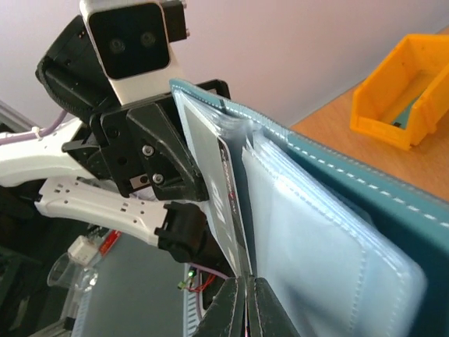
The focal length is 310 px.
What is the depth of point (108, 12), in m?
0.163
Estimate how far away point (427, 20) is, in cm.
63.9
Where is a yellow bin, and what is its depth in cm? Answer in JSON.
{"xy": [399, 104], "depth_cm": 54.4}
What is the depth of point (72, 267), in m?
0.813
